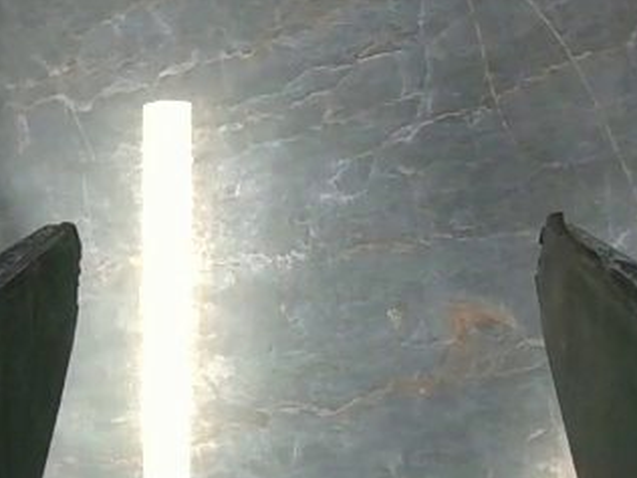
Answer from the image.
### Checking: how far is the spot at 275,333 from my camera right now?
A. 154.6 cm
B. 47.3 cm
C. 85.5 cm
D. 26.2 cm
D

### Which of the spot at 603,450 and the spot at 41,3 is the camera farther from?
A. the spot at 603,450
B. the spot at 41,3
B

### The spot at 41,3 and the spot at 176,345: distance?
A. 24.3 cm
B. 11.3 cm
B

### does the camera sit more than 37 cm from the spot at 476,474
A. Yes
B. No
B

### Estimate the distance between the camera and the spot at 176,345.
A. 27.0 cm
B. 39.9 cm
A

